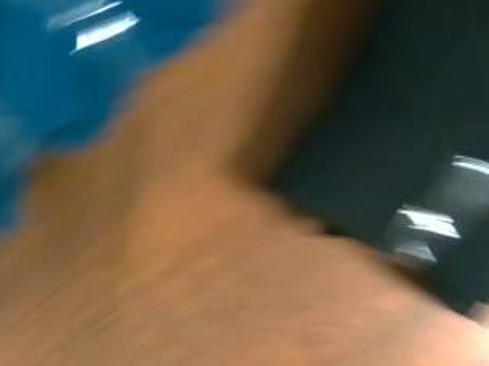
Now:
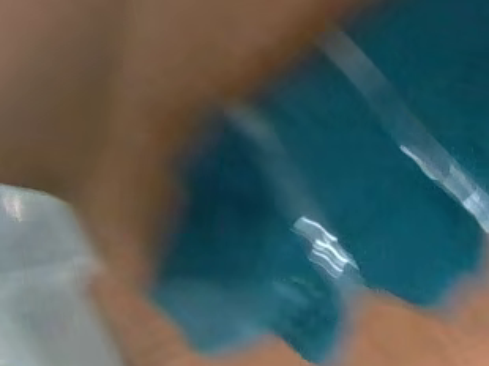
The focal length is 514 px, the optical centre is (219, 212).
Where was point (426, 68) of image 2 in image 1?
out of view
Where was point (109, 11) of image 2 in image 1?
out of view
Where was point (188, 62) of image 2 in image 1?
out of view
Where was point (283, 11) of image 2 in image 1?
out of view
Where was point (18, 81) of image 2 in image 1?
out of view
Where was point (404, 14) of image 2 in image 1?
out of view
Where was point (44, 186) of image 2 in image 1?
out of view
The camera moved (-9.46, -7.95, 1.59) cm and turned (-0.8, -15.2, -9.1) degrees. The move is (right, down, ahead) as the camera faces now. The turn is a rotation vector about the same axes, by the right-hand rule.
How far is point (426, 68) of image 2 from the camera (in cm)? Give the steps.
Match in image 1: out of view, so can't triangulate
Estimated depth ≈ 21.3 cm
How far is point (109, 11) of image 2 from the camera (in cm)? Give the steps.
Match in image 1: out of view, so can't triangulate
Estimated depth ≈ 36.4 cm
